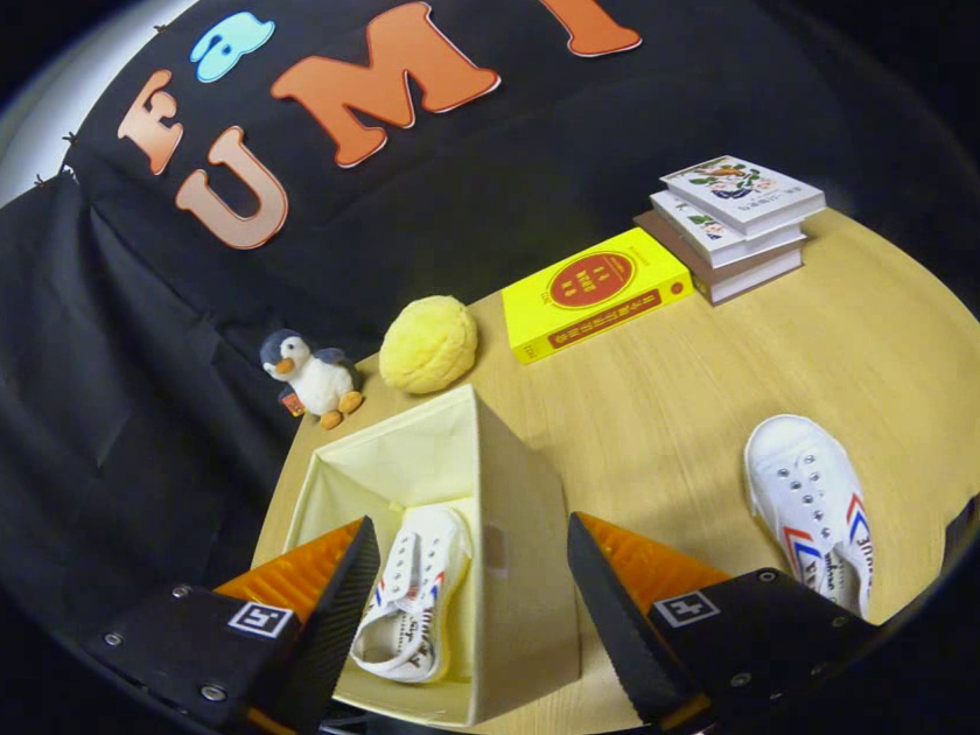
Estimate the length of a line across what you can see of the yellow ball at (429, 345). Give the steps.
Real size: about 14.0 cm
Endpoints: (382, 345), (478, 345)
Apparent size = 478 - 382 = 96 px
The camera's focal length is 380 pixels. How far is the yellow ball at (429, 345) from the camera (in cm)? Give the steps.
Depth = focal length * real size / apparent size = 380 * 14.0 / 96 = 55.4 cm
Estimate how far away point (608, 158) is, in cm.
56.8
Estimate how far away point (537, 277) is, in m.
0.60
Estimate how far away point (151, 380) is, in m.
0.78
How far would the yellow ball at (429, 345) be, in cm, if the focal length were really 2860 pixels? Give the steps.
Depth = focal length * real size / apparent size = 2860 * 14.0 / 96 = 417.1 cm
